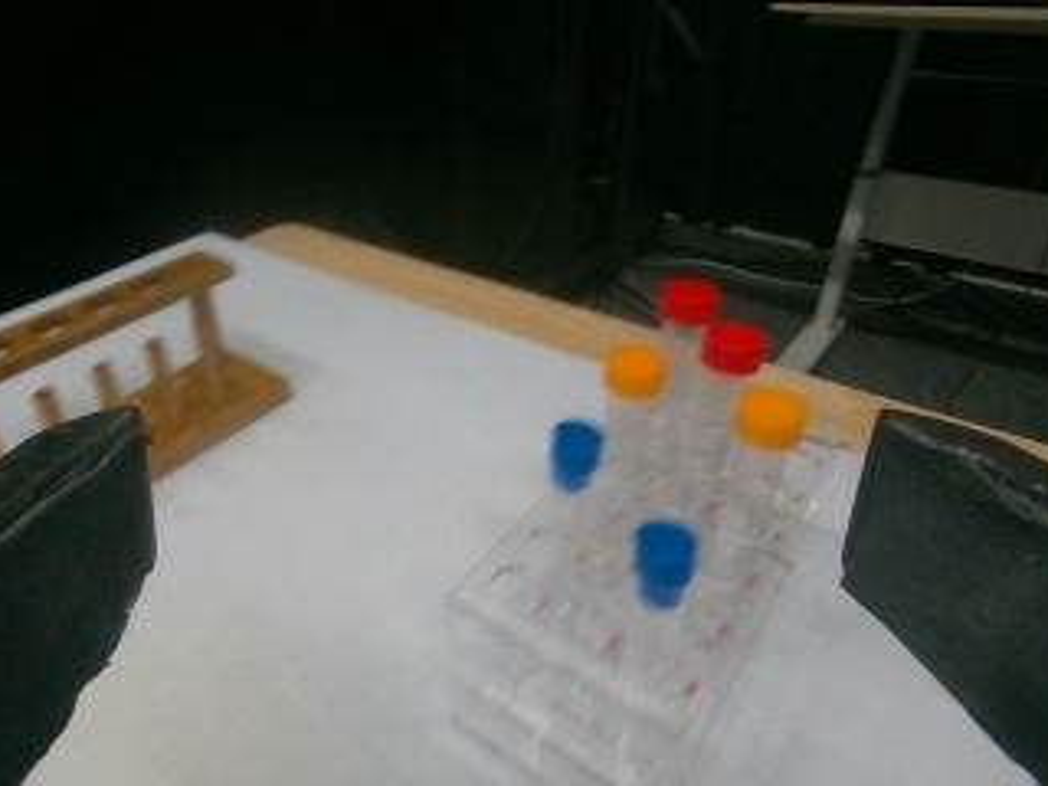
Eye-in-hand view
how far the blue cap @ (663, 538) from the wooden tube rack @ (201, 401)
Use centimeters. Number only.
31.3
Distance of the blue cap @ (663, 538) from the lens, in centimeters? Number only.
18.4
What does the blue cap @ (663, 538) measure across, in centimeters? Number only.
1.4
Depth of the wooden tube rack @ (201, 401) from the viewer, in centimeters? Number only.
42.6
